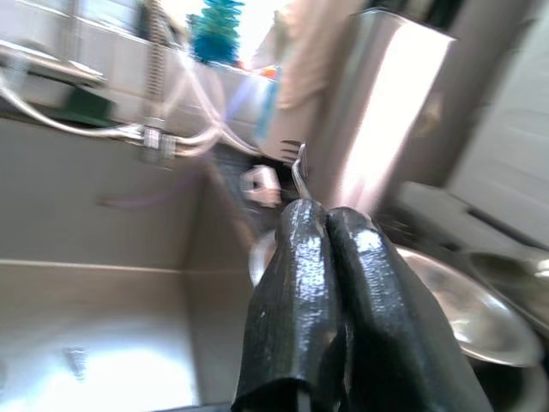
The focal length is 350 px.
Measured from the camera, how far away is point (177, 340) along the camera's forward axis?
0.47 metres

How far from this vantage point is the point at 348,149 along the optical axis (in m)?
0.40

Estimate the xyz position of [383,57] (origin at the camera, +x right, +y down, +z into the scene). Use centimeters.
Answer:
(11.7, -15.7, 37.5)

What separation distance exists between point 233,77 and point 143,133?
0.677 ft

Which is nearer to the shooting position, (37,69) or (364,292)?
(364,292)

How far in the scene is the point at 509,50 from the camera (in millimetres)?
517

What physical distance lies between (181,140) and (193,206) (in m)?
0.16

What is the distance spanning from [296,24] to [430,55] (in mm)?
172

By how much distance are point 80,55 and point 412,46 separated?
1.355ft

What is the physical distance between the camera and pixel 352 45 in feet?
1.33

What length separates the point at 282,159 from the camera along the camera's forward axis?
49.5 centimetres

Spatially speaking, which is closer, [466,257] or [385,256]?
[385,256]

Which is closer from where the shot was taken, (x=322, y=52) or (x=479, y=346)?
(x=479, y=346)

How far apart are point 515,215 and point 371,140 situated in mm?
270

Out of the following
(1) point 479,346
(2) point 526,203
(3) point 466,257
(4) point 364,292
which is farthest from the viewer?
(2) point 526,203

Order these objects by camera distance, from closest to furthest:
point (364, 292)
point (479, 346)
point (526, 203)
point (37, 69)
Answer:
point (364, 292)
point (479, 346)
point (37, 69)
point (526, 203)

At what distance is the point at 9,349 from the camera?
390mm

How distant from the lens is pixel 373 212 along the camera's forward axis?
17.33 inches

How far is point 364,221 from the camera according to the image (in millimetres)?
77

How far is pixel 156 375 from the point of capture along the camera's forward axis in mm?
416

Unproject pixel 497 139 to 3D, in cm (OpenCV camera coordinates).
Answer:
(34.0, -9.5, 52.5)

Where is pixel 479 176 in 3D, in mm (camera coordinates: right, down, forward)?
(322, -39, 541)

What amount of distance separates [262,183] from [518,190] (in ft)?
1.23
